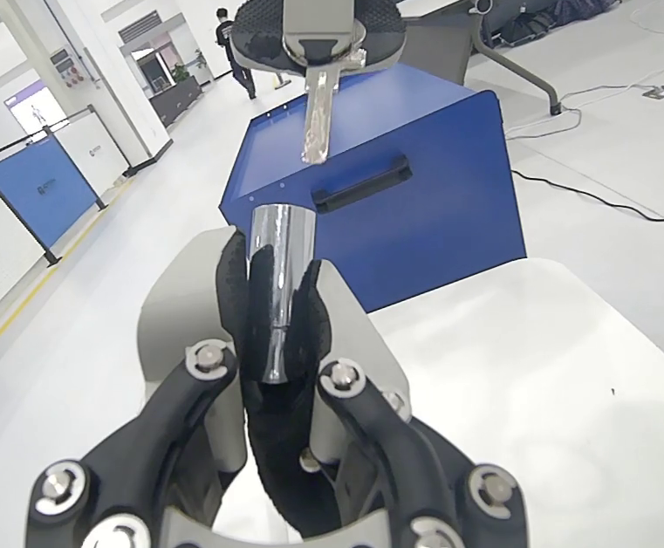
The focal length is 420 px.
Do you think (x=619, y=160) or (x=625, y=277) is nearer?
(x=625, y=277)

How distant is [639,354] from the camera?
43.3 centimetres

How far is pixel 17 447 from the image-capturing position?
168.5cm

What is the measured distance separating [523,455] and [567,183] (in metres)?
1.78

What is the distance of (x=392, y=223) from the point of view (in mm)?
632

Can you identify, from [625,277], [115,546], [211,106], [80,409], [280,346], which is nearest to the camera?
[115,546]

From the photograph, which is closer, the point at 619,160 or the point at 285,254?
the point at 285,254

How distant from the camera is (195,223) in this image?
125.70 inches

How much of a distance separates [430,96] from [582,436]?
500mm

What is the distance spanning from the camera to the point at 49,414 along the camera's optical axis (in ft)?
5.90

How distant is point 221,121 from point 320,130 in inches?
252.44

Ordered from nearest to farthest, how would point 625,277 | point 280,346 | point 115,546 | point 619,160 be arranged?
1. point 115,546
2. point 280,346
3. point 625,277
4. point 619,160

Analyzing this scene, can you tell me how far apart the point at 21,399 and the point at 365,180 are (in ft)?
7.75

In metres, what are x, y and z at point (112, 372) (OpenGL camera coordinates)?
(-1.060, -0.477, -1.901)

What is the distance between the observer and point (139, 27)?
6545 millimetres

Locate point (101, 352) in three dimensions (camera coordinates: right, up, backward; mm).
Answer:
(-1235, -422, -2108)

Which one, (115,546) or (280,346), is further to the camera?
(280,346)

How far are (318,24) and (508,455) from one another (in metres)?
0.40

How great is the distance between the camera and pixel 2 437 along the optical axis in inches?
70.19

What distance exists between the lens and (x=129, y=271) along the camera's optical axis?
291.2 centimetres

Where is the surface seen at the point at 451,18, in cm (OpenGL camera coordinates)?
(63.7, 135.6, -225.6)

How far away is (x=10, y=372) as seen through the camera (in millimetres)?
2311

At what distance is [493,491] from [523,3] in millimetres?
4700
